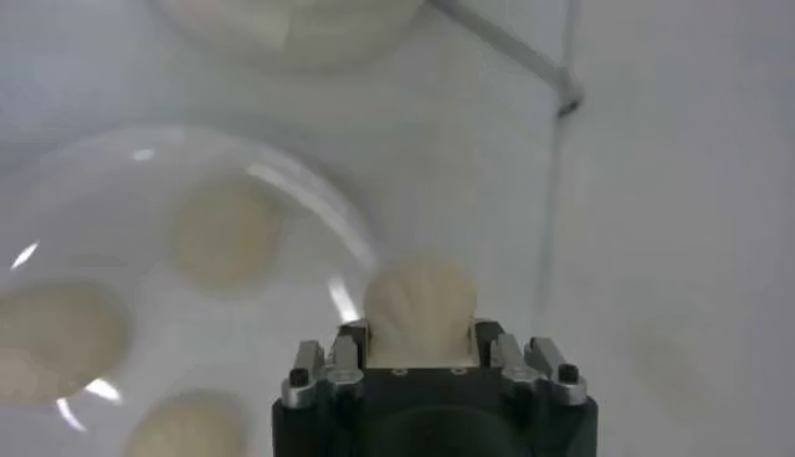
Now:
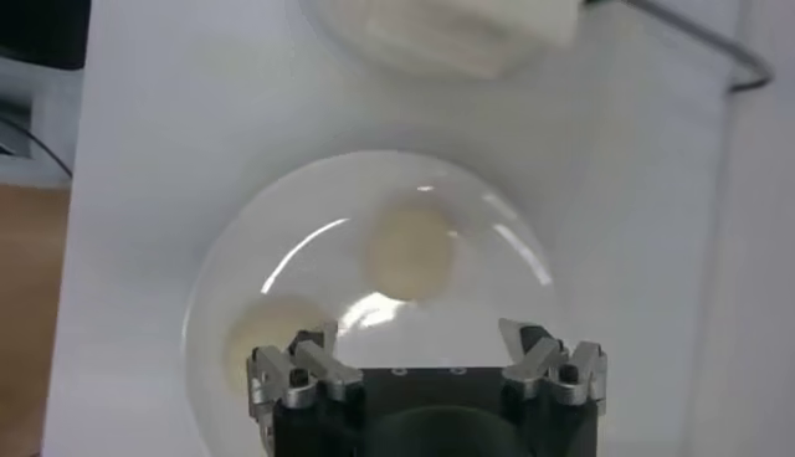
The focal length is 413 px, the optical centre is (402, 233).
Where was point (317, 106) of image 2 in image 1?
[121, 72]
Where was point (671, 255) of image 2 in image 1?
[501, 258]
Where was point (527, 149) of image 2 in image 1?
[358, 143]
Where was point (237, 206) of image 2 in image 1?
[1, 170]
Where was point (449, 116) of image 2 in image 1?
[275, 101]
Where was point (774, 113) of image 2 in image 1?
[590, 137]
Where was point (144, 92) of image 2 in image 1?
out of view
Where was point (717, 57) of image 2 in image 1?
[541, 82]
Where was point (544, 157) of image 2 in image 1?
[376, 152]
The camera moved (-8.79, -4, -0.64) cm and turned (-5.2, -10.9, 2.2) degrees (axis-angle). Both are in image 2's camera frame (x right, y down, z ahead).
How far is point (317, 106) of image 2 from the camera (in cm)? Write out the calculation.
In image 1: (121, 72)
Lens distortion: small
With the camera's turn undone = (121, 72) rotated by (5.2, 10.9, -2.2) degrees = (210, 55)
Shift in x = 210 − 317 = -107 px
Pixels from centre = 210 − 402 = -192 px
Depth = (focal length × move right − pixels from centre × move ahead) / shift = (413 × (-8.79) − (-192) × (-0.64)) / (-107) = (-3630.27 − 122.88) / (-107) = -3753.15 / (-107) = 35.1 cm
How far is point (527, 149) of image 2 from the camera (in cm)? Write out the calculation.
In image 1: (358, 143)
Lens distortion: small
With the camera's turn undone = (358, 143) rotated by (5.2, 10.9, -2.2) degrees = (433, 103)
Shift in x = 433 − 527 = -94 px
Pixels from centre = 433 − 402 = 31 px
Depth = (focal length × move right − pixels from centre × move ahead) / shift = (413 × (-8.79) − 31 × (-0.64)) / (-94) = (-3630.27 − (-19.84)) / (-94) = -3610.43 / (-94) = 38.4 cm
